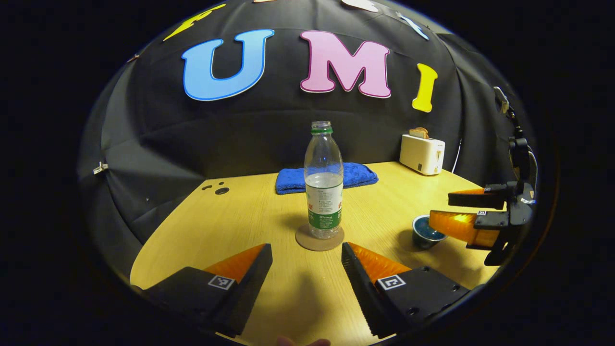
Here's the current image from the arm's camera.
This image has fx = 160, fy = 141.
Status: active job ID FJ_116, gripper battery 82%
Q: Compare the depth of the wooden table at pixel (230, 226) and the white toaster at pixel (422, 153); which is closer to the camera?
A: the wooden table
Q: distance camera the round brown coaster at pixel (320, 239)
(Unit: mm) Roughly is fine. Write numbers in words.
A: two hundred seventy-three millimetres
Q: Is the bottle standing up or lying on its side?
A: The bottle is standing upright.
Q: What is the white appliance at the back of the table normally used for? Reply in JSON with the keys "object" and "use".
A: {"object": "toaster", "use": "toasting slices of bread"}
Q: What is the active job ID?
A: The active job ID is FJ_116.
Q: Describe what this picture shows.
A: A fisheye view of a light wooden table with a bottle, a blue cloth, a white toaster and a small cup on it, with black and orange grippers in the foreground and at the right, and colourful letters on a black curtain behind.
